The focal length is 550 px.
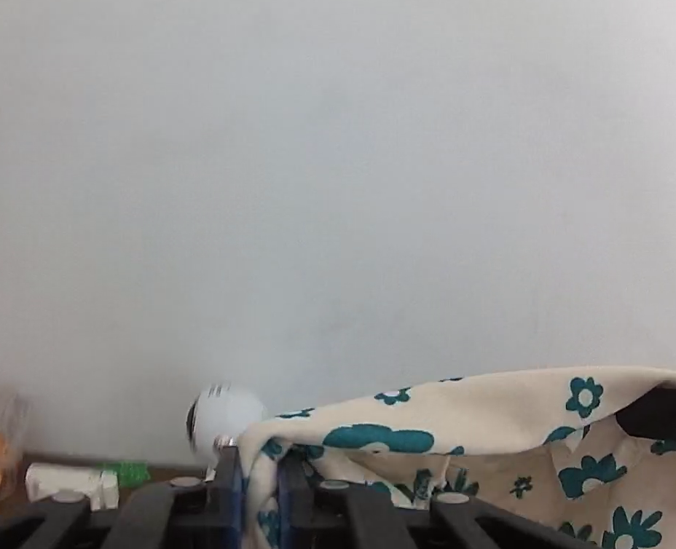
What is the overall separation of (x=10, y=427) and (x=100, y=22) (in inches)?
18.14

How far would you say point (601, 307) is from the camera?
0.584 m

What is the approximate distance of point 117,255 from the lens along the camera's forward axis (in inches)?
21.28

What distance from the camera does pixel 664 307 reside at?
1.930 ft

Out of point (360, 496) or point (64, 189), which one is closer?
point (360, 496)

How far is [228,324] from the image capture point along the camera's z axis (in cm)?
56.3

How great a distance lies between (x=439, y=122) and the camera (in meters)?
0.533

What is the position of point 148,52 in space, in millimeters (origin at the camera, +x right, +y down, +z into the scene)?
(-184, -233, 499)

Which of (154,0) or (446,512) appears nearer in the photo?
(446,512)

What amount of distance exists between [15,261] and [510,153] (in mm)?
551

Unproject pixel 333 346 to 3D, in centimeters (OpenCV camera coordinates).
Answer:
(-0.5, 7.7, 57.6)

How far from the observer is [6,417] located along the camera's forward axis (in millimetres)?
506

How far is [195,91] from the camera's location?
512 millimetres

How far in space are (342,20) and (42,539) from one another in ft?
1.743

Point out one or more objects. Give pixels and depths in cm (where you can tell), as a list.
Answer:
- floral garment [478, 431]
- white wall [260, 96]: 51.7 cm

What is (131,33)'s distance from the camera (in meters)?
0.493

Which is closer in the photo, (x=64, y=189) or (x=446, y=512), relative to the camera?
(x=446, y=512)

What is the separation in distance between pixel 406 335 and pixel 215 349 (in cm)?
20.6
